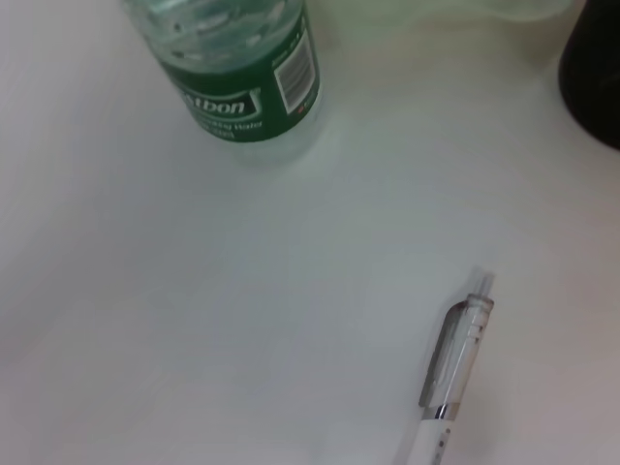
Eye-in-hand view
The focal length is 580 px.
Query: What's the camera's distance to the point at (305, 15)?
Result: 21.2 cm
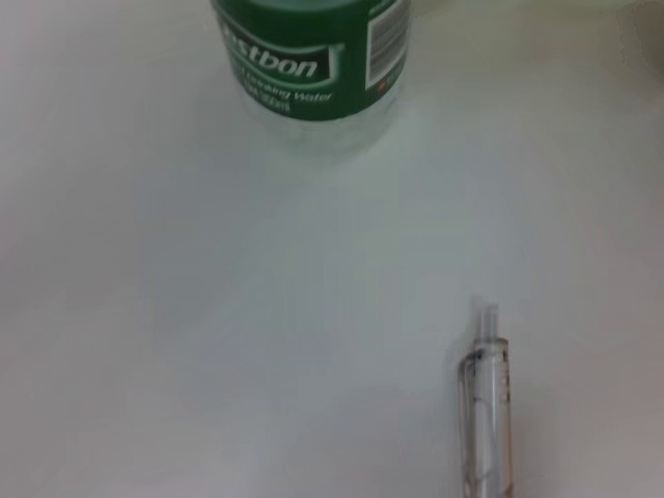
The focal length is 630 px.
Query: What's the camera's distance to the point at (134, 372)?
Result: 20.7 cm
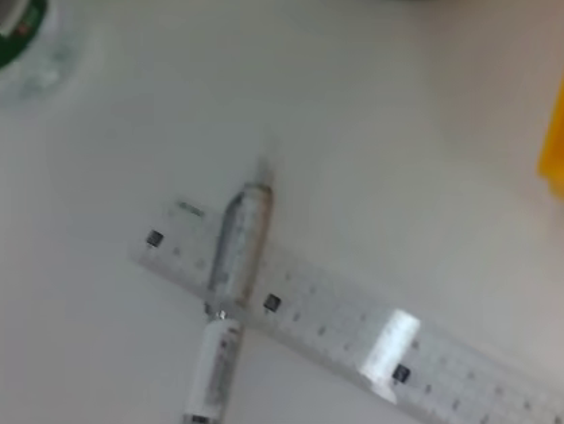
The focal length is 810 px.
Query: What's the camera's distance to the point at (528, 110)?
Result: 28.5 cm
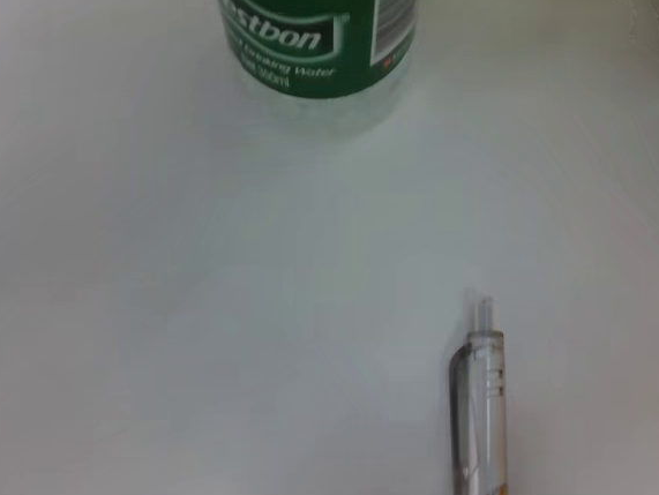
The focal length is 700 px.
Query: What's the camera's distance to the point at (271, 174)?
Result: 23.4 cm
